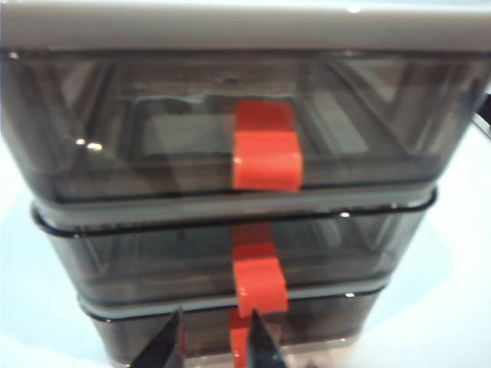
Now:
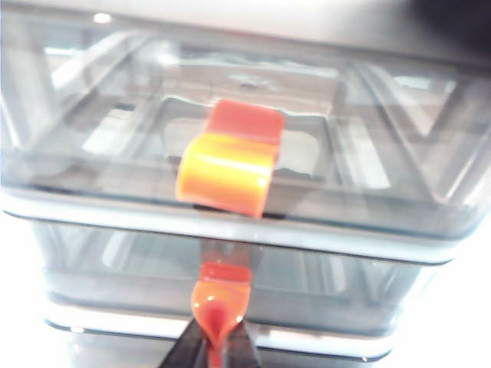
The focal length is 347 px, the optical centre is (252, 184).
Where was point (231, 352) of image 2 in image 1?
moved
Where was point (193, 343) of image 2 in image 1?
on the gripper
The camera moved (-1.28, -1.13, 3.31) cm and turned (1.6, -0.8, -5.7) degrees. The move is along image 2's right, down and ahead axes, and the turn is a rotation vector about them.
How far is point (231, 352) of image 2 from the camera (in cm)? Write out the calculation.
In image 1: it moved, so can't triangulate
Estimated depth ≈ 7.9 cm
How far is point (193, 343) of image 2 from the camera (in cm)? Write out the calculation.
In image 1: it moves with the camera, so can't triangulate
Estimated depth ≈ 8.3 cm
